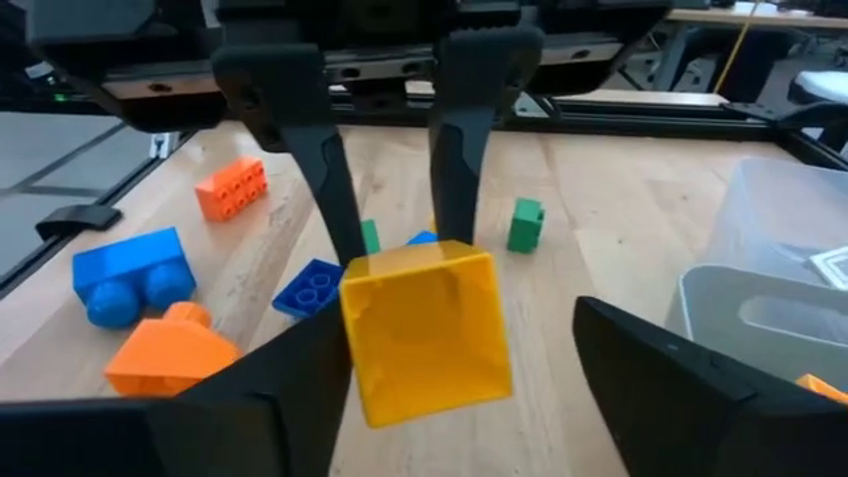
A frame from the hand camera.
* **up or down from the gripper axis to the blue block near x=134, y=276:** down
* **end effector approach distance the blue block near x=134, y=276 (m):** 0.15
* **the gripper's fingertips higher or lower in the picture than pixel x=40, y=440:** higher
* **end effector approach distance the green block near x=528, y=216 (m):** 0.22
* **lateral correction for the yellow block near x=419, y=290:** left
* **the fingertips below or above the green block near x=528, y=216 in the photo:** below
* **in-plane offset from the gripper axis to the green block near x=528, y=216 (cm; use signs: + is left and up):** -7, -4
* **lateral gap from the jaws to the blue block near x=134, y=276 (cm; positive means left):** +20
